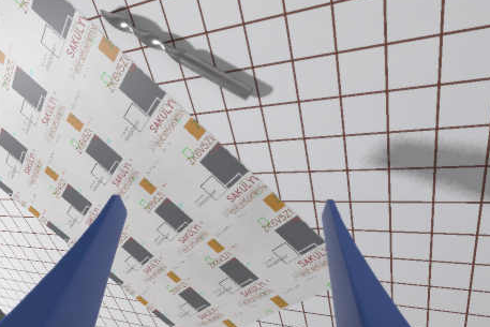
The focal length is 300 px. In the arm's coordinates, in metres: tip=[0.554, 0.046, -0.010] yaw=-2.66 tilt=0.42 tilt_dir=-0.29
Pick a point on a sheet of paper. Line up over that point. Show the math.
Sheet of paper: pixel (127, 140)
Spot straight below the gripper: (258, 152)
Gap right in the picture: about -0.092 m
Gap up in the picture: about -0.008 m (measured in the arm's xy plane; from this camera angle, the point appears above the landing spot)
Picture right, in the arm's axes = (cos(yaw), sin(yaw)) = (cos(-2.66), sin(-2.66)) = (-0.886, -0.463)
Picture up, in the arm's axes = (-sin(yaw), cos(yaw)) = (0.463, -0.886)
Move = gap right * picture right + gap up * picture up = -0.092 * (-0.886, -0.463) + (-0.008) * (0.463, -0.886) = (0.078, 0.050) m
Target = tip + move = (0.554, 0.046) + (0.078, 0.050) = (0.632, 0.096) m
Length of the move = sqrt(0.078^2 + 0.050^2) = 0.093 m
Lined up before moving (within 0.02 m)? 0.093 >= 0.02, so no
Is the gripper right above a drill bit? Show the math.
Drill bit: pixel (181, 57)
Spot straight below the gripper: (258, 152)
Gap right in the picture: about -0.040 m
Gap up in the picture: about 0.050 m
Picture right, in the arm's axes = (cos(yaw), sin(yaw)) = (cos(-2.66), sin(-2.66)) = (-0.886, -0.463)
Picture up, in the arm's axes = (-sin(yaw), cos(yaw)) = (0.463, -0.886)
Move = gap right * picture right + gap up * picture up = -0.040 * (-0.886, -0.463) + 0.050 * (0.463, -0.886) = (0.059, -0.026) m
Target = tip + move = (0.554, 0.046) + (0.059, -0.026) = (0.613, 0.020) m
Length of the move = sqrt(0.059^2 + (-0.026)^2) = 0.064 m
Lined up (within 0.02 m)? 0.064 >= 0.02, so no
